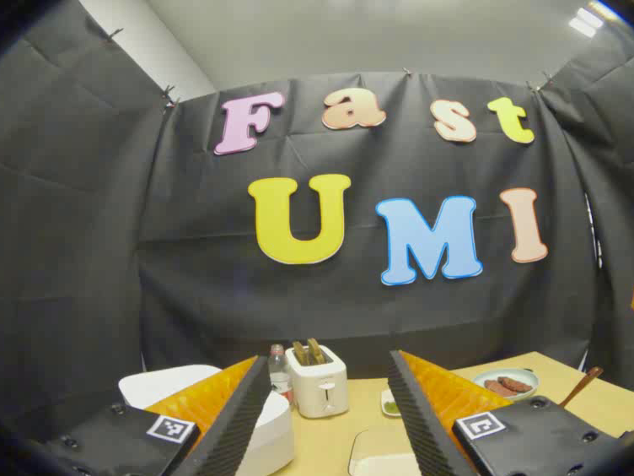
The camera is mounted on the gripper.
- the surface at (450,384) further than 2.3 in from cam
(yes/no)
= Yes.
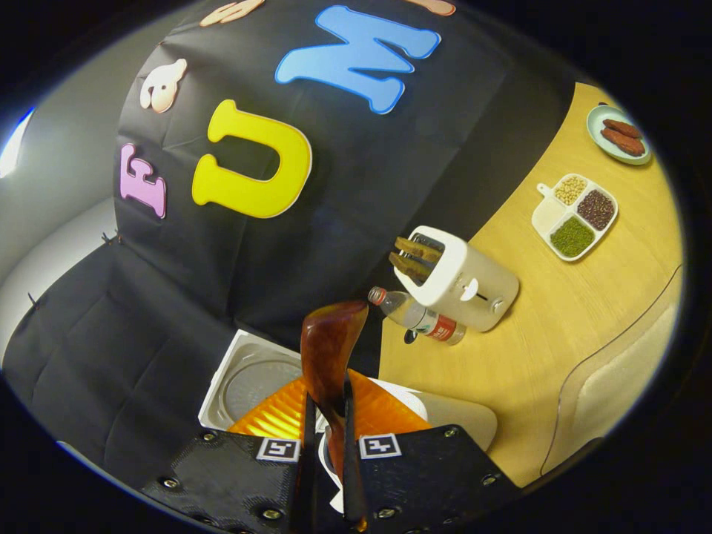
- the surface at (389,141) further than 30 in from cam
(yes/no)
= No.
